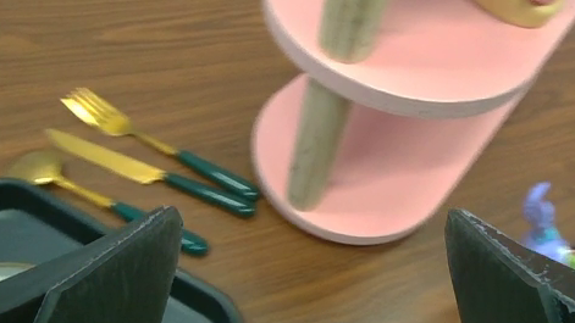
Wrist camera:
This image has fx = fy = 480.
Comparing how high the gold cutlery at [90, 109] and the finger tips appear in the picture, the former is higher.
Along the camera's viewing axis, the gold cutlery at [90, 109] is 426 millimetres out.
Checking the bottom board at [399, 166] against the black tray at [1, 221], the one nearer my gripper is the bottom board.
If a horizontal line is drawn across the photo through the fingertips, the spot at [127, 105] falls above it.
